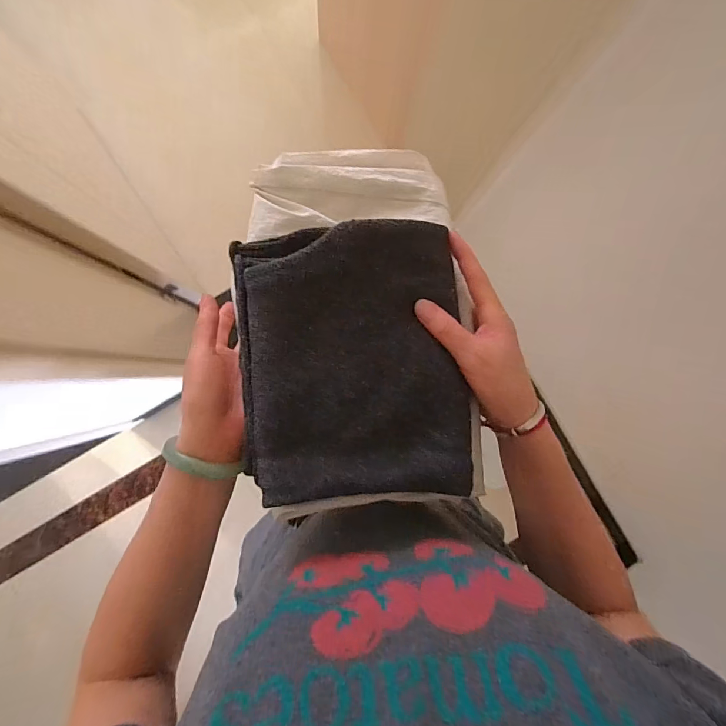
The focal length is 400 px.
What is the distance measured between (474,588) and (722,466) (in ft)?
1.21

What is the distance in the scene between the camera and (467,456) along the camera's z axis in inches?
12.35

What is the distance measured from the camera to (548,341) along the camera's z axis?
737mm

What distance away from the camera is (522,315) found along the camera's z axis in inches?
30.80

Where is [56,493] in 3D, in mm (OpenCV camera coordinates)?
(-993, 422, 1288)

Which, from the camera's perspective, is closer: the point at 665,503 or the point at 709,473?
the point at 709,473

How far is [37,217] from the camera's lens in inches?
25.38

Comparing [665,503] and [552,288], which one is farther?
[552,288]

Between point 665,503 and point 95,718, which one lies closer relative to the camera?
point 95,718

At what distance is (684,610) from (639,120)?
650mm

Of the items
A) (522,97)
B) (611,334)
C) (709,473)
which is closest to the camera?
(709,473)

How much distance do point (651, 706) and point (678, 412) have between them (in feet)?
1.35

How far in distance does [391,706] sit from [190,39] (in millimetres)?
1974

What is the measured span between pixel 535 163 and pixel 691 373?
449mm

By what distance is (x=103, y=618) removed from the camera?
31.7 cm

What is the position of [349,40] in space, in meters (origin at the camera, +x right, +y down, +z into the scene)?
(-0.039, -0.952, 1.176)

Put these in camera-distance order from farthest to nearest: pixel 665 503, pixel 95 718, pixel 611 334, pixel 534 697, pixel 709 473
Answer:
pixel 611 334
pixel 665 503
pixel 709 473
pixel 95 718
pixel 534 697

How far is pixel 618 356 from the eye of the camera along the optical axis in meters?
0.60

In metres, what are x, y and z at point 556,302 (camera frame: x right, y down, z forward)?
(0.349, -0.109, 0.717)

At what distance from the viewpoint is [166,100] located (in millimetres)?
1527

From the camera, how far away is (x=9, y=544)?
1.27 meters

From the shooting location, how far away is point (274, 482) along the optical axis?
0.29 meters

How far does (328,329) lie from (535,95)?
26.59 inches
